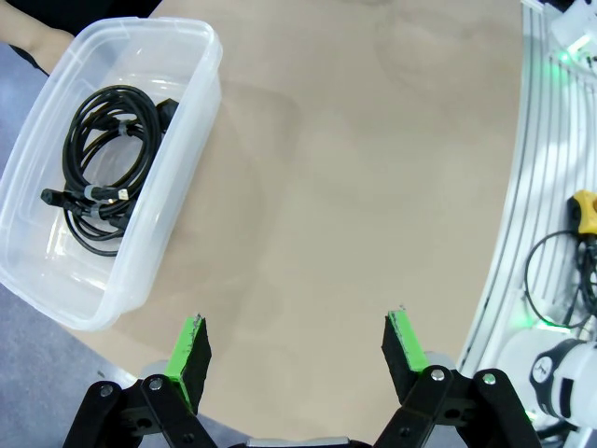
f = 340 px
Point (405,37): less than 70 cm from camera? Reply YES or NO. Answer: YES
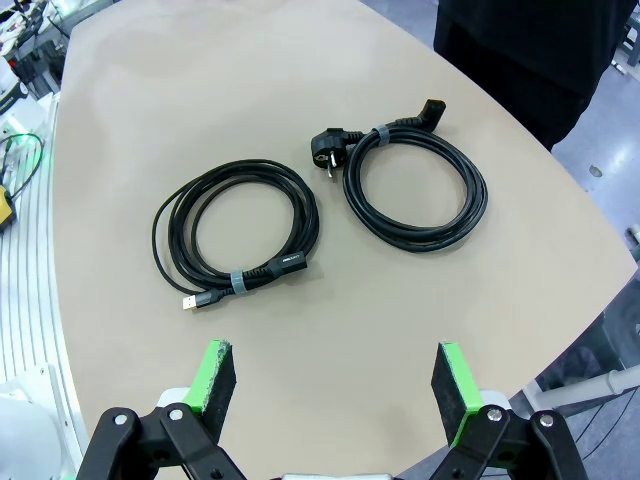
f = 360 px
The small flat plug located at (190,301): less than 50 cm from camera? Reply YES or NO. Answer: YES
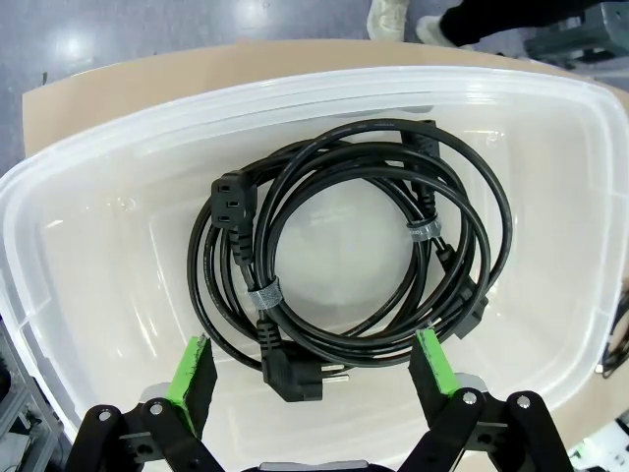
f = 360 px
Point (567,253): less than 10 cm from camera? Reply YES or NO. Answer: NO
